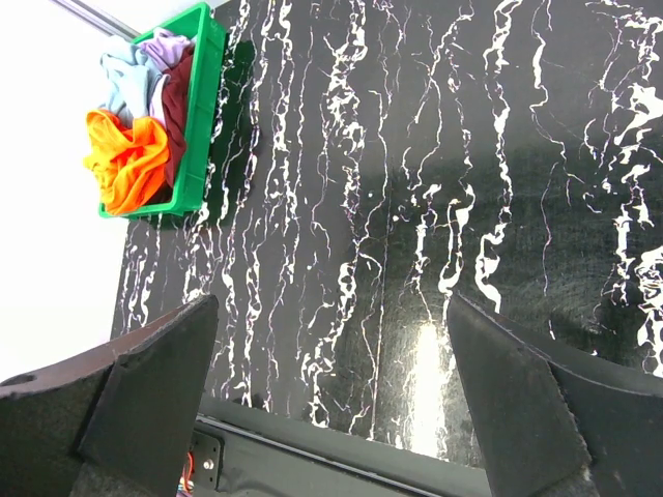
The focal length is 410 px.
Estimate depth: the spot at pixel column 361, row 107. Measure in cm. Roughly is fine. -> 54
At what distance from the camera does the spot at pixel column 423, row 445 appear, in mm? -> 422
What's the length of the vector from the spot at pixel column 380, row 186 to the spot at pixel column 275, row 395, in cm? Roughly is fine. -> 31
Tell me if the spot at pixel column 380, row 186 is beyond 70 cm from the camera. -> nope
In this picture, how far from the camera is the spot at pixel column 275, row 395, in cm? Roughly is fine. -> 54
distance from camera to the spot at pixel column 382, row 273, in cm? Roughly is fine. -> 48
